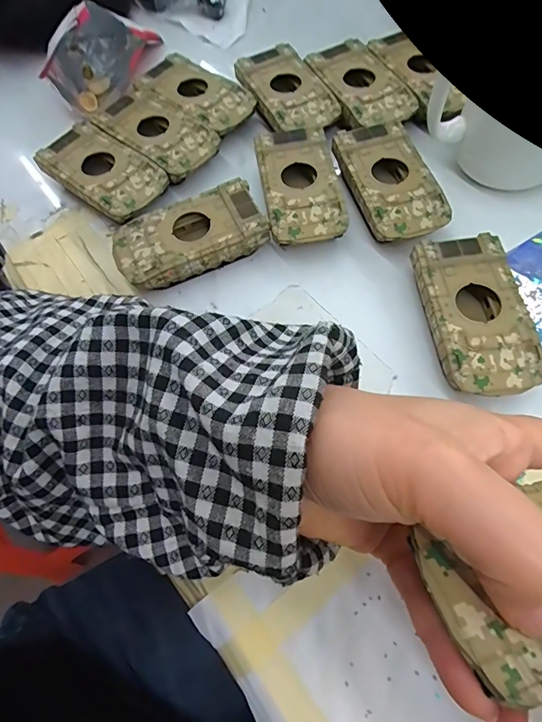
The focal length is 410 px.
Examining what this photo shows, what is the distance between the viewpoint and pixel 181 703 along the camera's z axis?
310mm

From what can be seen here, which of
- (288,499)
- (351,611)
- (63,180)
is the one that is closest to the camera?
(288,499)

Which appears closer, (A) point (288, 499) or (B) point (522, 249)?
(A) point (288, 499)

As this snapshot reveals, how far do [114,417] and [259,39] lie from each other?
0.411m

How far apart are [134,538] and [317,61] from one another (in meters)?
0.362

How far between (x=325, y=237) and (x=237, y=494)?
186 mm

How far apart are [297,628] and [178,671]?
0.637 ft

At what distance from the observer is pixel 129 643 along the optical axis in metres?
0.321

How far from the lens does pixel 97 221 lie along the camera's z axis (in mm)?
303

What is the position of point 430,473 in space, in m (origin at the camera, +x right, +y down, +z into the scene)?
(0.039, 0.027, 0.100)

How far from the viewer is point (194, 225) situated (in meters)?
0.281

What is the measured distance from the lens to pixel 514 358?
21.6 centimetres

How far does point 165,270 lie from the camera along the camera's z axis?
0.834 ft

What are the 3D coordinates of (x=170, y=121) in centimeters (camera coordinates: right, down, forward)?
(-7.5, -17.9, 30.7)

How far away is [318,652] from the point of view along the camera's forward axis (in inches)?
7.27

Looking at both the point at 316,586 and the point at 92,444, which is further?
the point at 316,586

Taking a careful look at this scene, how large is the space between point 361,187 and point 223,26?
26.2cm

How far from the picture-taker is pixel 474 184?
0.293m

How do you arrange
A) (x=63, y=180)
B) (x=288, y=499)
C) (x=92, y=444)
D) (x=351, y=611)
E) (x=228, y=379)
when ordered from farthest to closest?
(x=63, y=180) → (x=351, y=611) → (x=92, y=444) → (x=228, y=379) → (x=288, y=499)

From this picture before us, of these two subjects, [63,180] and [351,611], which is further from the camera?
[63,180]

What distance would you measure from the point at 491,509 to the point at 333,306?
184mm

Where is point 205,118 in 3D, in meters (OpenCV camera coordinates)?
(-0.049, -0.183, 0.310)

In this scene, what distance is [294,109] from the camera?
30.8 cm
